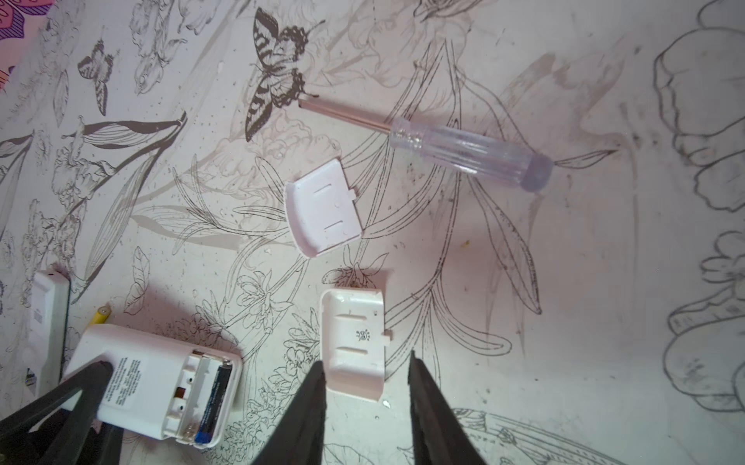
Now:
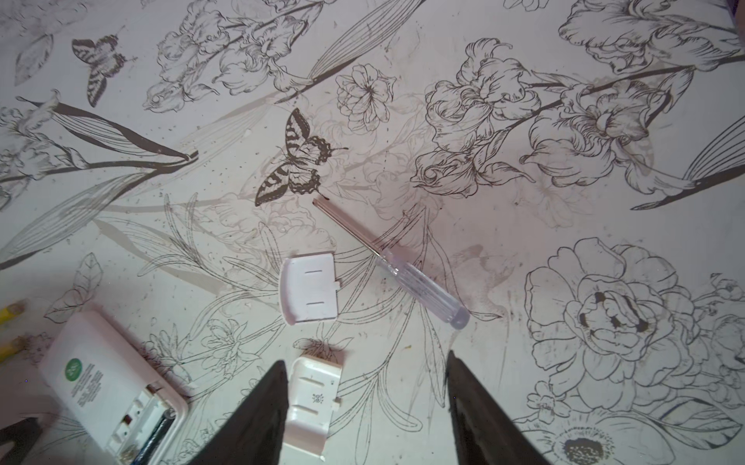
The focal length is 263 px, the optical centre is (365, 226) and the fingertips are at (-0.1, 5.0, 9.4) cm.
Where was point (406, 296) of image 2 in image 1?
[446, 176]
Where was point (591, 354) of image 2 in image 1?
out of view
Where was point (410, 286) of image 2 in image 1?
[446, 156]
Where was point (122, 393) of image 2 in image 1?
[167, 368]
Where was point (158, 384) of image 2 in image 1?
[203, 349]
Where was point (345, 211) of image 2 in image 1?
[340, 101]
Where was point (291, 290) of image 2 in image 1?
[303, 219]
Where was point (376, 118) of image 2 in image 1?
out of view
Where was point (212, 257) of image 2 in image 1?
[224, 213]
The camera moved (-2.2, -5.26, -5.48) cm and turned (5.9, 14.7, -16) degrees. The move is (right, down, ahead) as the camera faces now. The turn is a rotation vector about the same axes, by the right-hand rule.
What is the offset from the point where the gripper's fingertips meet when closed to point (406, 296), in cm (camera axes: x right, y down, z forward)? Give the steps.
Match in image 1: (446, 176)
Lens distortion: small, but non-square pixels can throw off triangulation
Estimated depth ≈ 20.1 cm
Right of the camera ≈ 3.1 cm
Down from the camera ≈ 5.0 cm
Offset = (right, down, depth) - fingertips = (3.1, 5.0, 20.1) - (-0.1, 5.0, 9.4) = (3.2, 0.0, 10.7) cm
Between the fingers? no
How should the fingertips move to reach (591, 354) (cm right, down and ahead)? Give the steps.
Match in image 1: out of view, so can't triangulate
Estimated depth ≈ 17.7 cm
Right of the camera ≈ 15.3 cm
Down from the camera ≈ 8.1 cm
Offset = (right, down, depth) - fingertips = (15.3, 8.1, 17.7) - (-0.1, 5.0, 9.4) = (15.4, 3.1, 8.3) cm
Between the fingers? no
